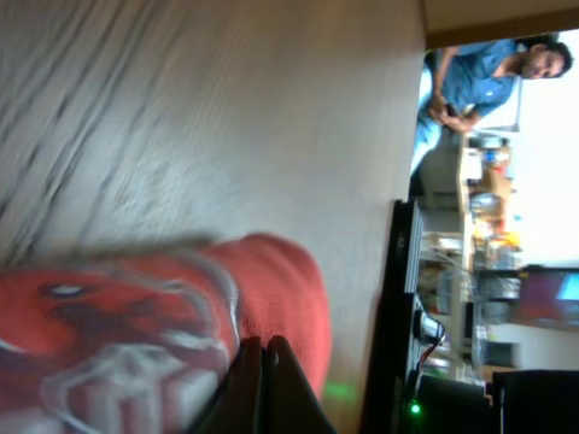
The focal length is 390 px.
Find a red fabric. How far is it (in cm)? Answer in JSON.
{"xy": [25, 349], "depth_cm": 5.9}
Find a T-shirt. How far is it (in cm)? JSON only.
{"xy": [471, 88], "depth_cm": 201.5}
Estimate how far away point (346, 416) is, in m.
0.285
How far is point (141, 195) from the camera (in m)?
0.110
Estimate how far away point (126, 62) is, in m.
0.104
